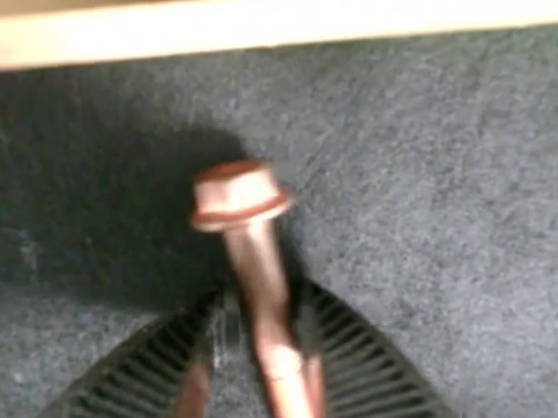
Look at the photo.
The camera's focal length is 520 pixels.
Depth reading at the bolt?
The camera is 10.4 centimetres from the bolt.

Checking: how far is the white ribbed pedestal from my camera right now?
The camera can't see the white ribbed pedestal from here.

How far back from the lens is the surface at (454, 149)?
The camera is 11.2 centimetres from the surface at (454, 149).

